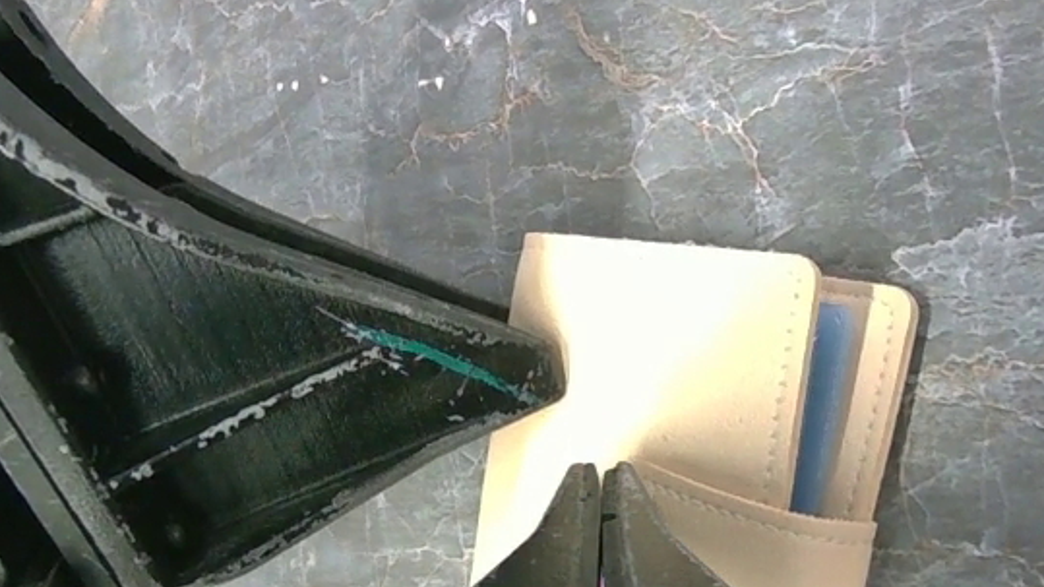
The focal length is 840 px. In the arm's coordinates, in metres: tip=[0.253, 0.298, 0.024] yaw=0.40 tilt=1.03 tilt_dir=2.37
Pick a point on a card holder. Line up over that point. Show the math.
Card holder: pixel (667, 336)
Where the gripper would land: (676, 471)
Gap right in the image ≈ 0.009 m
Gap up in the image ≈ 0.026 m
Image right, in the arm's axes = (cos(yaw), sin(yaw)) = (cos(0.40), sin(0.40)) = (0.921, 0.389)
Image up, in the arm's axes = (-sin(yaw), cos(yaw)) = (-0.389, 0.921)
Move = gap right · image right + gap up · image up = 0.009 · (0.921, 0.389) + 0.026 · (-0.389, 0.921) = (-0.002, 0.027) m
Goal = tip + move = (0.253, 0.298) + (-0.002, 0.027) = (0.251, 0.325) m
Distance to move = √((-0.002)² + 0.027²) = 0.027 m
Lined up to begin with (within 0.02 m)? 0.027 ≥ 0.02, so no
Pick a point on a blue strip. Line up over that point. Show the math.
Blue strip: pixel (833, 401)
Where the gripper would land: (676, 471)
Gap right in the image ≈ 0.036 m
Gap up in the image ≈ 0.014 m
Image right, in the arm's axes = (cos(yaw), sin(yaw)) = (cos(0.40), sin(0.40)) = (0.921, 0.389)
Image up, in the arm's axes = (-sin(yaw), cos(yaw)) = (-0.389, 0.921)
Move = gap right · image right + gap up · image up = 0.036 · (0.921, 0.389) + 0.014 · (-0.389, 0.921) = (0.028, 0.027) m
Goal = tip + move = (0.253, 0.298) + (0.028, 0.027) = (0.281, 0.325) m
Distance to move = √(0.028² + 0.027²) = 0.039 m
Lined up to begin with (within 0.02 m)? 0.039 ≥ 0.02, so no
